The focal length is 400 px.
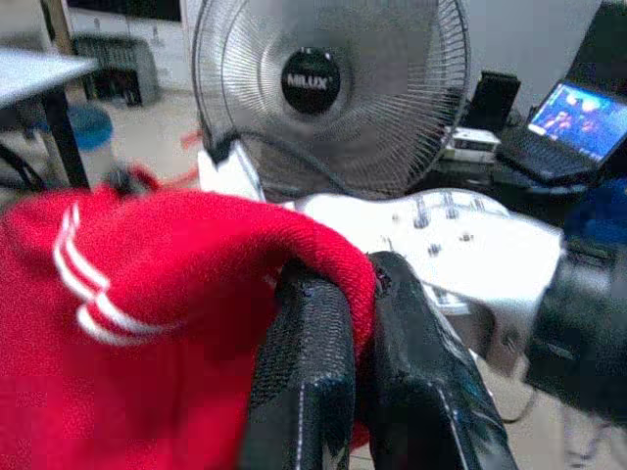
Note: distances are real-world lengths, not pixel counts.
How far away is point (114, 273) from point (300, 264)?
4.6 centimetres

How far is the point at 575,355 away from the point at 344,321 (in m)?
0.102

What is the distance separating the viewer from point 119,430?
0.128 meters

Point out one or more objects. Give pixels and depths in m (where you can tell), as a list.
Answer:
- laptop (579, 112): 0.965 m
- fan (328, 88)

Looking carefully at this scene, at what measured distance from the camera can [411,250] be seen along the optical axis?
0.143 metres

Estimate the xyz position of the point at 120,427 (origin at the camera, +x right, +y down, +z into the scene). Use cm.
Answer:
(-6.3, 6.2, 12.8)

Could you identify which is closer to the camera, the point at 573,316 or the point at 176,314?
the point at 176,314

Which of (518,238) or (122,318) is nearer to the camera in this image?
(122,318)

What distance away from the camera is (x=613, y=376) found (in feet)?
0.399

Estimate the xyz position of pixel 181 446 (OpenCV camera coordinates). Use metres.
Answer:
(-0.042, 0.065, 0.123)

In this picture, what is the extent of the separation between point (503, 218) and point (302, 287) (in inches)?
4.17

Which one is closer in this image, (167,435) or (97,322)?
(97,322)

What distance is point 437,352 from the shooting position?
6.2 centimetres

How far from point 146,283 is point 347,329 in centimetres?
4.3

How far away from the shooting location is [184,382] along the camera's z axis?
12.7cm

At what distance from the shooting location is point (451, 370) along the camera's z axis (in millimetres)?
60

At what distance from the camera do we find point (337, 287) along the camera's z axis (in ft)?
0.232

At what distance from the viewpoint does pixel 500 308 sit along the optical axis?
0.426 feet
